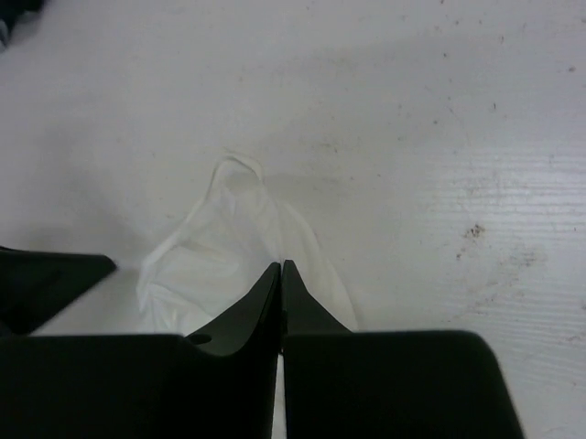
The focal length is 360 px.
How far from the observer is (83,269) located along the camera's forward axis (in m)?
0.273

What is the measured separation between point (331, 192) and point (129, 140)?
0.219 metres

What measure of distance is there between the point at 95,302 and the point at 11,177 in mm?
217

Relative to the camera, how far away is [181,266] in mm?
304

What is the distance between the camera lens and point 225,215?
0.967ft

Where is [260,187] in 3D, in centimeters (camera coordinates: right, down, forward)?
(-2.7, -2.7, 28.4)

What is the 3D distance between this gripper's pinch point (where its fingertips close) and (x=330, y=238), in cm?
11.1

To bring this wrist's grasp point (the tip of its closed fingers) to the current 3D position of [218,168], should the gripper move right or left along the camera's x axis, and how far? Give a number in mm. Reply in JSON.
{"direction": "left", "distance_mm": 59}

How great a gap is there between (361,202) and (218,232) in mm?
119

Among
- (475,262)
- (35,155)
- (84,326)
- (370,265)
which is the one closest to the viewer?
(475,262)

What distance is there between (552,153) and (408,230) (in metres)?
0.093

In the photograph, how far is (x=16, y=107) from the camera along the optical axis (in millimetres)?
444

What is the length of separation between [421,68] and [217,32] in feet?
0.616

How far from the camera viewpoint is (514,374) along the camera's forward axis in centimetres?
20.2

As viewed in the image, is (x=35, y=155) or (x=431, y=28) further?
(x=35, y=155)

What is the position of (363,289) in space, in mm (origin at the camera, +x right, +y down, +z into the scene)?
(46, 45, 242)

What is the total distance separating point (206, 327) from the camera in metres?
0.082

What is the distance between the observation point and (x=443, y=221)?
227 millimetres

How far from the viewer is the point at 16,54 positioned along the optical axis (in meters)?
0.458

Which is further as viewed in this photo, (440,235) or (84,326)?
(84,326)

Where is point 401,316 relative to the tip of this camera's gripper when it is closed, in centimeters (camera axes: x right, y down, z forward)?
(7.4, 4.1, 8.1)

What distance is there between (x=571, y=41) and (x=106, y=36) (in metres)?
0.420

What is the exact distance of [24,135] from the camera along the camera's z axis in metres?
0.430

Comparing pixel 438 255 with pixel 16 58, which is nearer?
pixel 438 255

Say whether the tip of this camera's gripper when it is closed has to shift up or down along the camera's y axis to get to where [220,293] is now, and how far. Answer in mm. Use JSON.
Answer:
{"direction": "down", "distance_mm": 36}

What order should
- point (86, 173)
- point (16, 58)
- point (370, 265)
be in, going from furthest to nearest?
point (16, 58)
point (86, 173)
point (370, 265)

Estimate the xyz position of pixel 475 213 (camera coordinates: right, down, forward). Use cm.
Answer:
(11.1, -0.6, 22.0)
